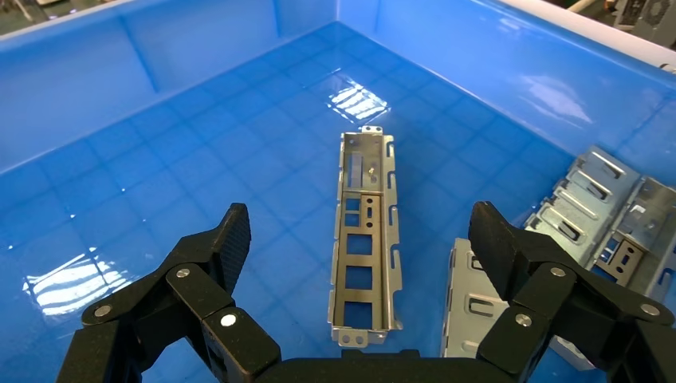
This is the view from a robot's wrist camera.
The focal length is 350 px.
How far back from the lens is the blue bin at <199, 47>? The depth is 0.272 metres.
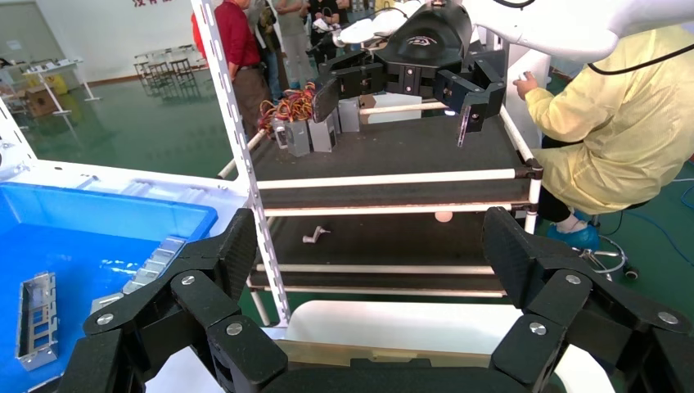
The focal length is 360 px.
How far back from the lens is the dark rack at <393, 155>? The depth is 1.328 metres.
